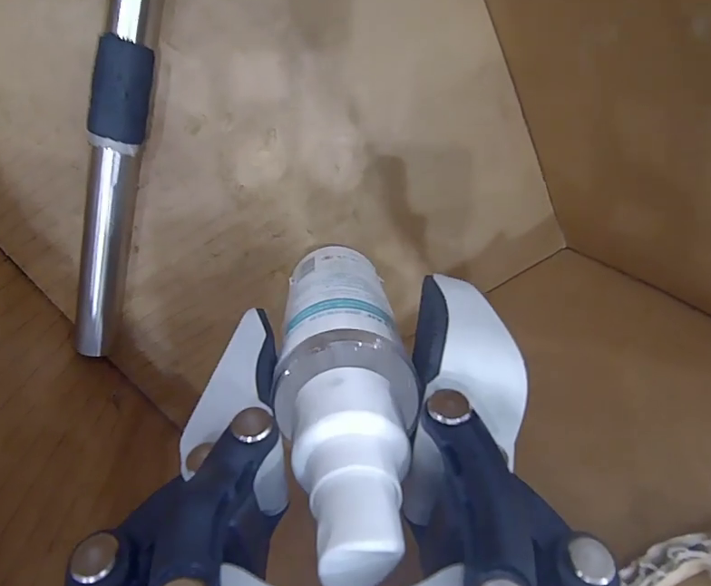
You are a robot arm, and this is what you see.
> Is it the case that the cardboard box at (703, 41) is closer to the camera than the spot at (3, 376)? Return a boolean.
True
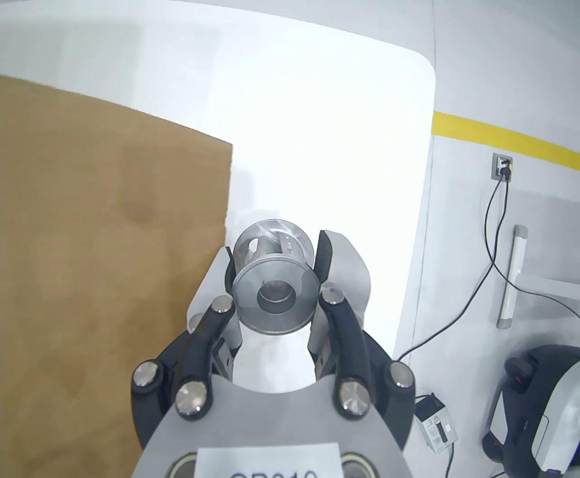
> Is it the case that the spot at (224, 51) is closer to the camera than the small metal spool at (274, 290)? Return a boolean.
False
